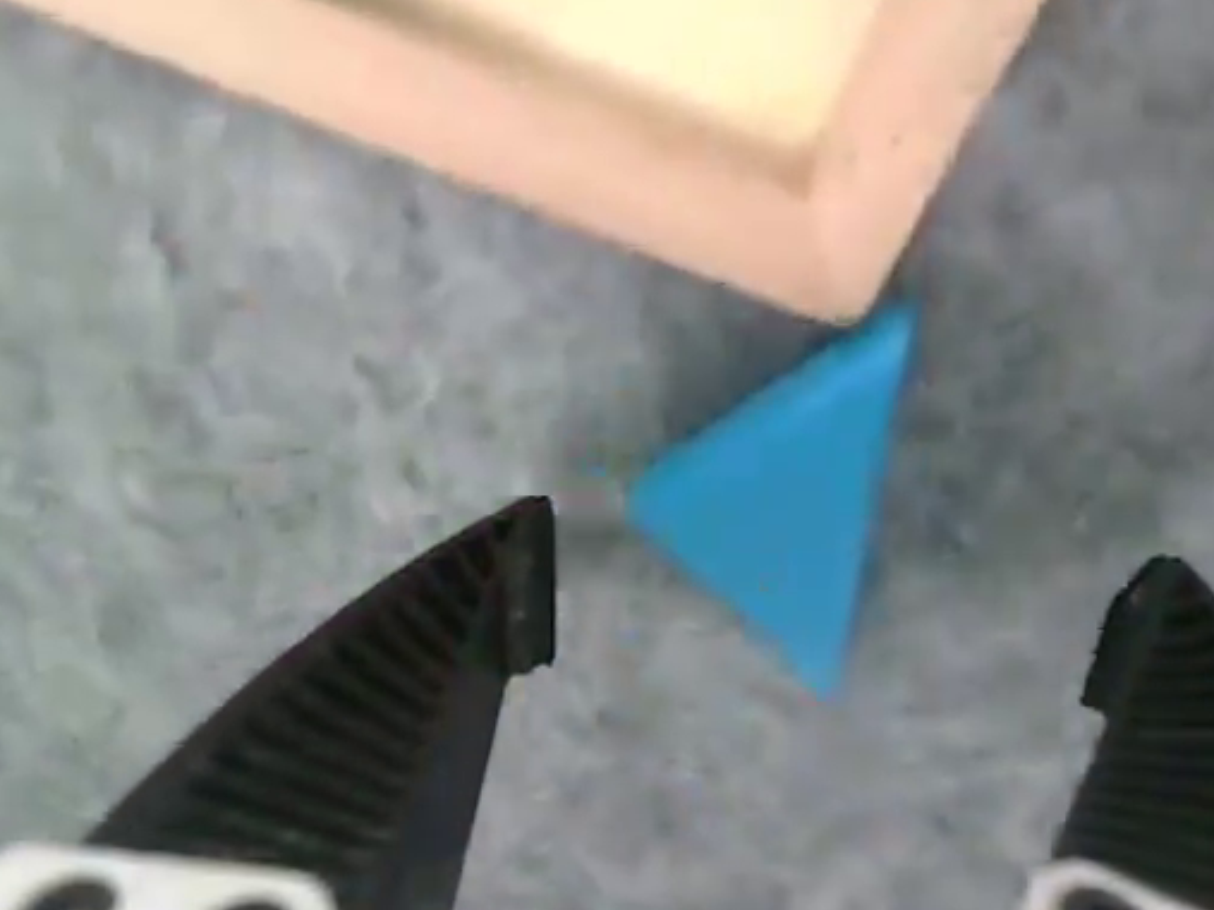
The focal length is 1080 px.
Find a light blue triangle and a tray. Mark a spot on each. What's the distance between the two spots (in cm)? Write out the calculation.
Light blue triangle: pixel (786, 508), depth: about 11.9 cm
Tray: pixel (561, 173), depth: about 10.6 cm
Difference across the image: about 4.2 cm
Depth difference = 11.9 - 10.6 = 1.3 cm
Total distance = sqrt(difference across the image^2 + depth difference^2) = sqrt(4.2^2 + 1.3^2) = 4.4 cm
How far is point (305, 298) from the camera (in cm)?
11.9
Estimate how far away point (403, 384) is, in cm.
12.4
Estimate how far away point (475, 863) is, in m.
0.158
